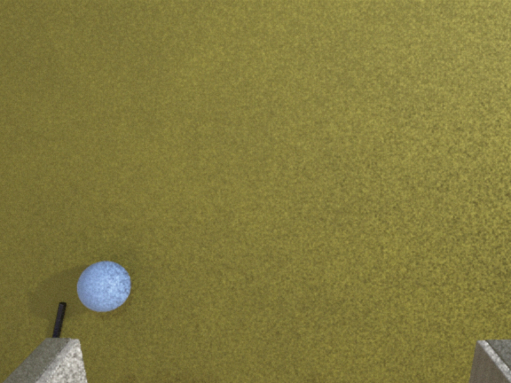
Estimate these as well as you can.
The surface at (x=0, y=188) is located 0.182 m from the end effector's fingertips.
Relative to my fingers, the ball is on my left.
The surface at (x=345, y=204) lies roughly 0.130 m from the fingertips.
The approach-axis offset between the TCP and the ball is 0.089 m.
